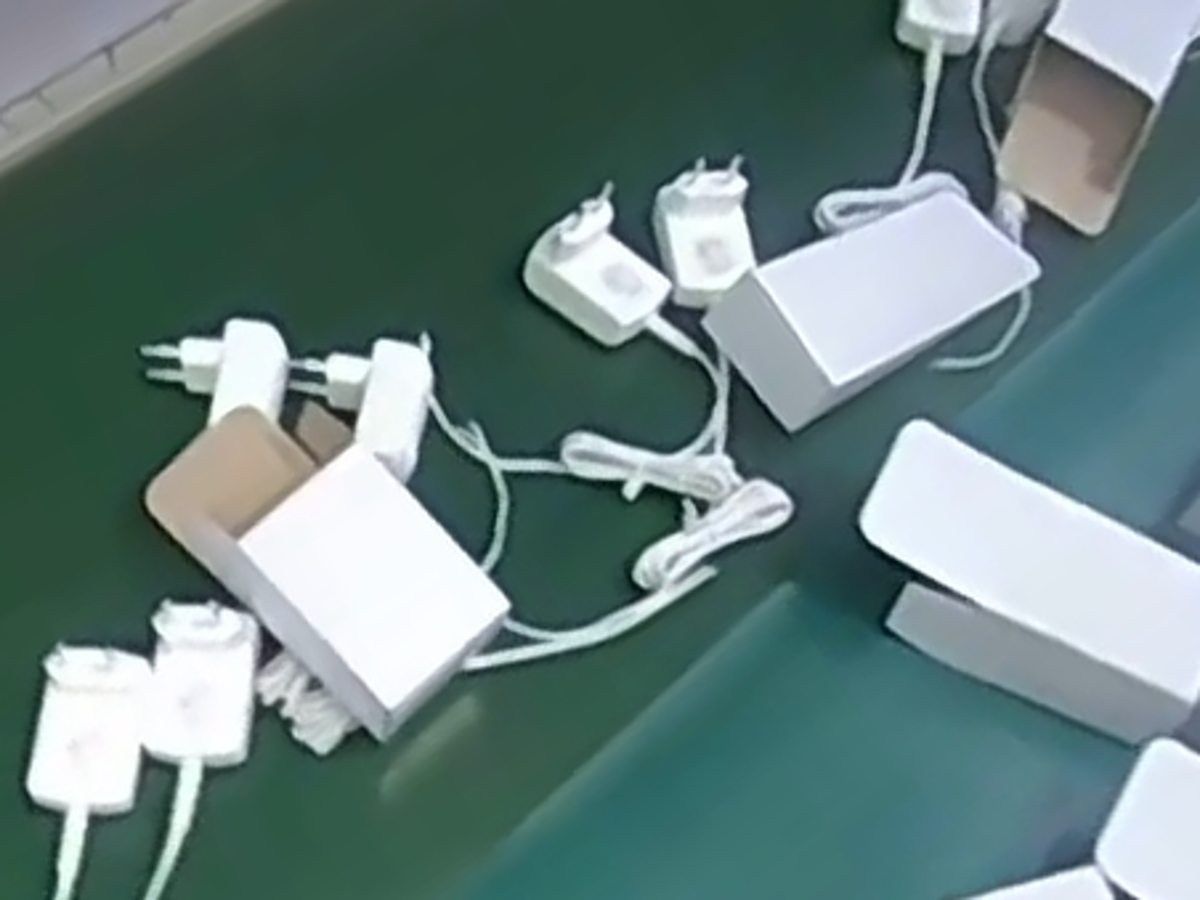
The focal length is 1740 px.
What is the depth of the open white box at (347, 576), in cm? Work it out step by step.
Edges: (204, 430), (454, 675)
True size ≈ 13.9 cm
Apparent size = √((454 − 204)² + (675 − 430)²) = 350 px
Depth = focal length × true size / apparent size = 1740 × 13.9 / 350 = 69.1 cm
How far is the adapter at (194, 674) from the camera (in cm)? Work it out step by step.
Edges: (217, 602), (203, 765)
True size ≈ 6.3 cm
Apparent size = √((217 − 203)² + (765 − 602)²) = 164 px
Depth = focal length × true size / apparent size = 1740 × 6.3 / 164 = 66.8 cm
